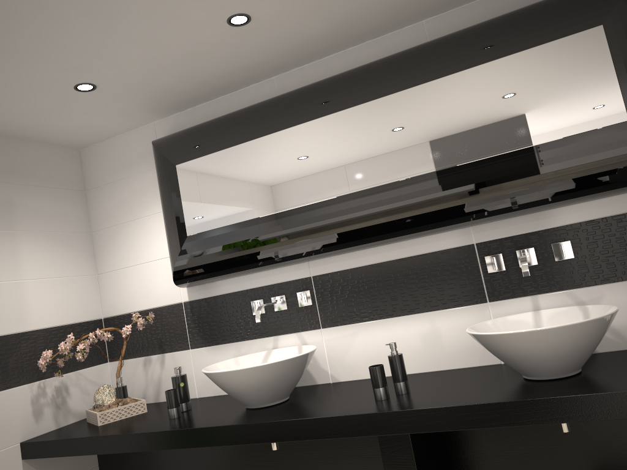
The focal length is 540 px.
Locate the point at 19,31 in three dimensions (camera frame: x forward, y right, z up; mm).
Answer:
(2113, -1146, 723)

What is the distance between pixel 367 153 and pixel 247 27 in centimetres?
78

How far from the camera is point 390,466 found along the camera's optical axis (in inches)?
78.4

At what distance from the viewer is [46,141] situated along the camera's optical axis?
132 inches

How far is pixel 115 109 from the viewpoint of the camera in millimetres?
3056

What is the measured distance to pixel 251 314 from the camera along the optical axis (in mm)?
3013

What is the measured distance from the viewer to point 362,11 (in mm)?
2471

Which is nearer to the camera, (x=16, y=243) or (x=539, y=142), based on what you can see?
(x=539, y=142)

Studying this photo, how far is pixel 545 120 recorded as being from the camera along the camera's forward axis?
2.19 meters

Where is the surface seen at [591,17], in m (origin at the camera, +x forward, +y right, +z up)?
(2.14, 1.10, 0.79)

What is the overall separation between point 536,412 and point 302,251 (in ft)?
4.28

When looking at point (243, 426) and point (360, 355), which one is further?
point (360, 355)

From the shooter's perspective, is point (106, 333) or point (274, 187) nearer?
point (274, 187)

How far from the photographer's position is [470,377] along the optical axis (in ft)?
7.58

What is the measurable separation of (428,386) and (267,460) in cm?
98

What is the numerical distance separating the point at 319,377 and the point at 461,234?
104 cm

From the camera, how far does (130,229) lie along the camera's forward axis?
3401 millimetres

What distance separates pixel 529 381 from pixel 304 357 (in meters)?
0.96

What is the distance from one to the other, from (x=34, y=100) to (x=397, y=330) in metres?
2.15

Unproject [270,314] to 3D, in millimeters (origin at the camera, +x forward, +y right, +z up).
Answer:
(2965, -236, -531)

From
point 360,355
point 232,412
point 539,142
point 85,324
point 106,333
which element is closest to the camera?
point 539,142

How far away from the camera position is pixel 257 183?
8.96 ft

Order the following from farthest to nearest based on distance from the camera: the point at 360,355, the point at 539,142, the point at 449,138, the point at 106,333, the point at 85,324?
1. the point at 85,324
2. the point at 106,333
3. the point at 360,355
4. the point at 449,138
5. the point at 539,142
